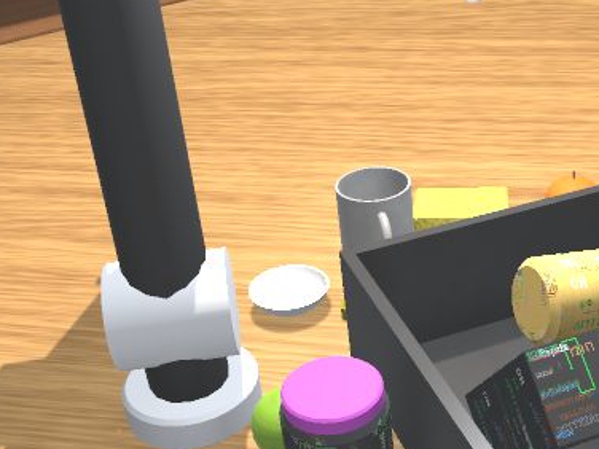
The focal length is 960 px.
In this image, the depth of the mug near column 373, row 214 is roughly 0.98m.
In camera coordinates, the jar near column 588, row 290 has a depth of 0.70m.
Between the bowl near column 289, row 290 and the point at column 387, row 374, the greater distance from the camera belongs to the bowl near column 289, row 290.
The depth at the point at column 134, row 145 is 0.73m.
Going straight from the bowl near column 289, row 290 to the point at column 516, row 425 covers 0.39m.
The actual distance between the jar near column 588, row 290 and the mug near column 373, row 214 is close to 0.32m.
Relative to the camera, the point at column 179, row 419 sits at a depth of 0.81m.
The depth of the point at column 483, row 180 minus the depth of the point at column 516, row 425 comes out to 0.52m.
